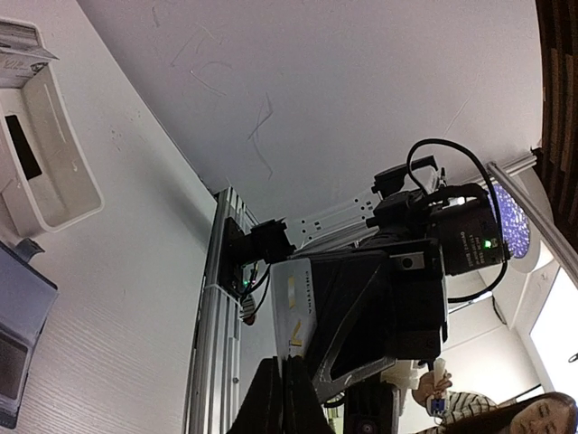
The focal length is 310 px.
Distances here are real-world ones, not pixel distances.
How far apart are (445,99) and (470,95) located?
75 mm

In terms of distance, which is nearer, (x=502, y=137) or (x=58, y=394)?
(x=58, y=394)

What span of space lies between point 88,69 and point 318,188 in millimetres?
599

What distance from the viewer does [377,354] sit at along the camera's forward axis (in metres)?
0.144

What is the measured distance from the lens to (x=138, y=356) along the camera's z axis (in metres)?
0.337

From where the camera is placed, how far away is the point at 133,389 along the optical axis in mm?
303

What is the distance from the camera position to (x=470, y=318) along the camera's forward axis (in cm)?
391.1

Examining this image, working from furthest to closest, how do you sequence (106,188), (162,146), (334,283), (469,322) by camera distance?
(469,322) → (162,146) → (106,188) → (334,283)

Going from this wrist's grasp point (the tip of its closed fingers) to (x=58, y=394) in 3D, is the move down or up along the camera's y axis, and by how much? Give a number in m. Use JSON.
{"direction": "down", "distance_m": 0.129}

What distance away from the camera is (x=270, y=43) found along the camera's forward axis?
1.847ft

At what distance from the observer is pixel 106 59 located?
0.486m

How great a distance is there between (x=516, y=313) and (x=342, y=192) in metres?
3.991

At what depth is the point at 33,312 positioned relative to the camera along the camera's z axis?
214 millimetres

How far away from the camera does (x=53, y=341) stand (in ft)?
0.777

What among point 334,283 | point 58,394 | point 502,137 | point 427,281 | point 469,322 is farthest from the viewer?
point 469,322

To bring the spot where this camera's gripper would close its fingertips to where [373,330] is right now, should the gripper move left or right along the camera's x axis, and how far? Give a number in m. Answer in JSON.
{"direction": "right", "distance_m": 0.050}

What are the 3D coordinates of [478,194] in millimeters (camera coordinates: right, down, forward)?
(145, -12, 193)

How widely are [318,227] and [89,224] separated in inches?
15.87

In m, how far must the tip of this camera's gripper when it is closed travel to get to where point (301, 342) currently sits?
0.025

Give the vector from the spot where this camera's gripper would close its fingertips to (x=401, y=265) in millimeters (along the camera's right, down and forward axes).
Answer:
(69, -22, 71)

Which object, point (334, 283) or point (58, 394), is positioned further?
point (58, 394)

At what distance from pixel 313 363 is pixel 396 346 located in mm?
73

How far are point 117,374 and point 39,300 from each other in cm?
13.5

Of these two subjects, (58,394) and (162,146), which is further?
(162,146)

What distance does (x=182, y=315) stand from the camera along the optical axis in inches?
18.05

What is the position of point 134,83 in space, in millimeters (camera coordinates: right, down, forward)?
(-321, -280, 583)

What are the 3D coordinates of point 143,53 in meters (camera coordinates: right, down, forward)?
(-0.289, -0.331, 0.545)
